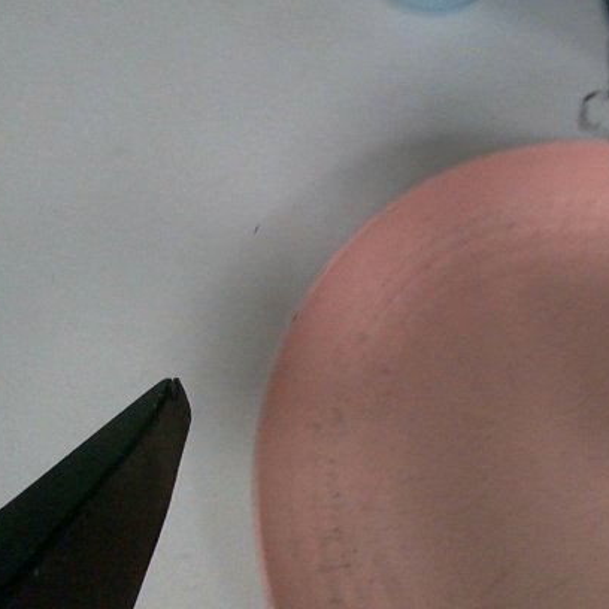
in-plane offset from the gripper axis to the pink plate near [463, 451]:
Right by 0.026 m, down by 0.090 m.
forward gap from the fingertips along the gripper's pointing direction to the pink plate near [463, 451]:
0.066 m.
